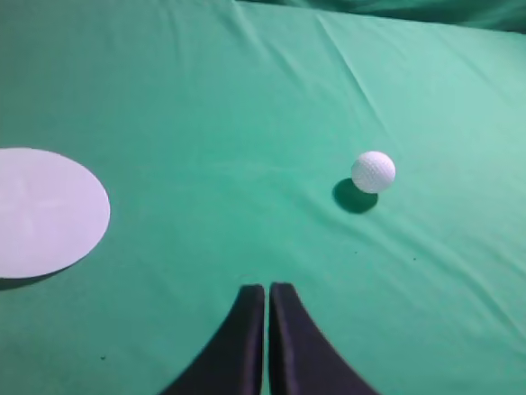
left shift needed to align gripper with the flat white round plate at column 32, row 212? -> yep
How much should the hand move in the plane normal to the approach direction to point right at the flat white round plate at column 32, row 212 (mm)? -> 169 millimetres left; 50 millimetres down
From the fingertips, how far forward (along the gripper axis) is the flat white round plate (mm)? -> 196 millimetres
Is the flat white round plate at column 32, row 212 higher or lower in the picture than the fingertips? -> higher
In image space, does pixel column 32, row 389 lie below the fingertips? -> yep
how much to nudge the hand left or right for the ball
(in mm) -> 96 millimetres right
